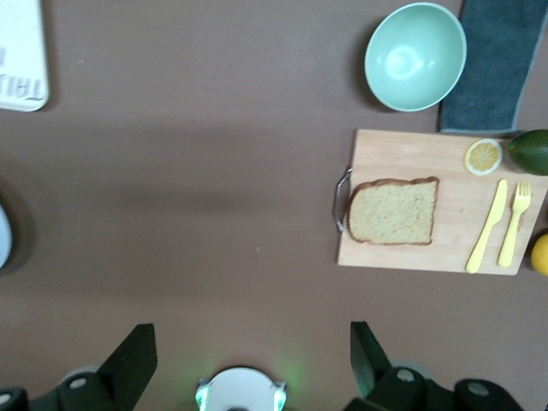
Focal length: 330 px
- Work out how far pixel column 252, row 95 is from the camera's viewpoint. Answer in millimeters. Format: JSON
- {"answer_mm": 500}
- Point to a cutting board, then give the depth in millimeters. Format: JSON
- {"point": [444, 247], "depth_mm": 578}
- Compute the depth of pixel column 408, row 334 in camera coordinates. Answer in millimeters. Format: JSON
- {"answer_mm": 647}
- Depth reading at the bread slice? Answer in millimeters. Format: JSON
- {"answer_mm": 556}
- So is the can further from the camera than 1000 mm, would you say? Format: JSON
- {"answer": null}
